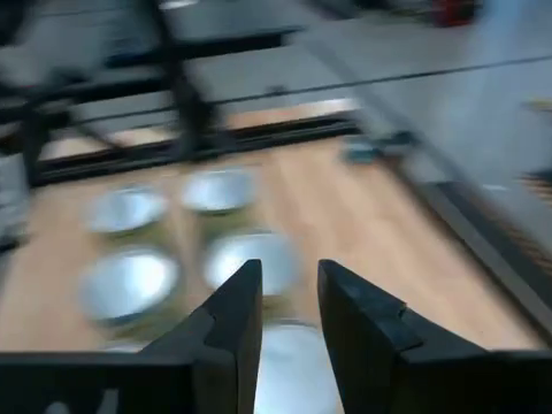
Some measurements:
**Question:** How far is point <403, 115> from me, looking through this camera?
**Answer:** 272.4 cm

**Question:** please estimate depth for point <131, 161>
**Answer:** 78.4 cm

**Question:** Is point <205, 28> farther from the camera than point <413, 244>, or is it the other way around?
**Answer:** point <205, 28>

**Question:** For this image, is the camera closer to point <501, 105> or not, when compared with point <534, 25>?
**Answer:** yes

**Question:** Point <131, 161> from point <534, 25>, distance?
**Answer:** 489.4 cm

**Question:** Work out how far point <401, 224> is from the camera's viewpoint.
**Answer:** 65.9 cm

